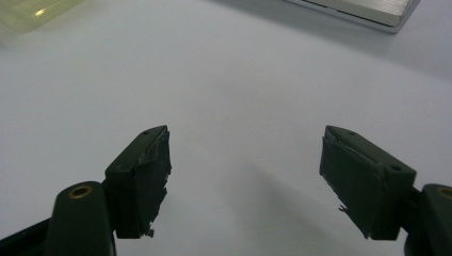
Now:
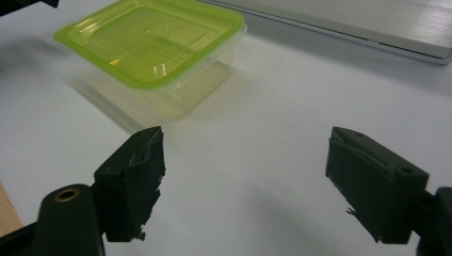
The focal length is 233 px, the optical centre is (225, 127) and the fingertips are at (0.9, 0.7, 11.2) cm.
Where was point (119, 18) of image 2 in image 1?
out of view
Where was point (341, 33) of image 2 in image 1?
[302, 0]
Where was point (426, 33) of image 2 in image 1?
[380, 1]
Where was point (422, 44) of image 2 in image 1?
[377, 12]
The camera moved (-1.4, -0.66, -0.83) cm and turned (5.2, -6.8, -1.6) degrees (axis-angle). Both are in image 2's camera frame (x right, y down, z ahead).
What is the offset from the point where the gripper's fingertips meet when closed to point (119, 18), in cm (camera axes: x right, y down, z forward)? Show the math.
Match in image 1: out of view, so can't triangulate
Estimated depth: about 24.2 cm
Right of the camera: about -11.1 cm
Down from the camera: about -11.5 cm
Offset = (right, down, depth) - fingertips = (-11.1, -11.5, 24.2) - (0.9, 0.7, 11.2) = (-12.0, -12.2, 13.0) cm
Would the fingertips close on that exact spot? no
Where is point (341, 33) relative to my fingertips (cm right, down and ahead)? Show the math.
Match in image 1: (302, 0)
Lens distortion: small
Corrected for the turn = (302, 0) rotated by (-5.2, 6.8, 1.6) degrees = (333, 24)
Parallax in y = 24 - 33 = -9 px, too small to triangulate
Estimated depth: about 23.6 cm
Right of the camera: about 11.9 cm
Down from the camera: about -9.6 cm
Offset = (right, down, depth) - fingertips = (11.9, -9.6, 23.6) - (0.9, 0.7, 11.2) = (11.0, -10.3, 12.4) cm
Would the fingertips close on that exact spot? no
